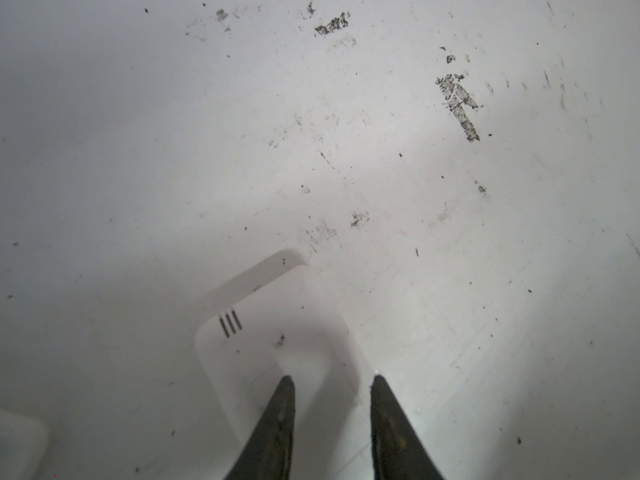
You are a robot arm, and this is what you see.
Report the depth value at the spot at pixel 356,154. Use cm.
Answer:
about 14.3 cm
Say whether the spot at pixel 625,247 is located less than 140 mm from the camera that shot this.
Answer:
no
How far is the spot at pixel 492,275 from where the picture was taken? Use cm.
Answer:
about 14.6 cm
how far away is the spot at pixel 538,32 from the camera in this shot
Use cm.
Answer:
about 20.4 cm
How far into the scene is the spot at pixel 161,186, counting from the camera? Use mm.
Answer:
about 120 mm
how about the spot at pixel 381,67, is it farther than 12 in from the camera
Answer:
no
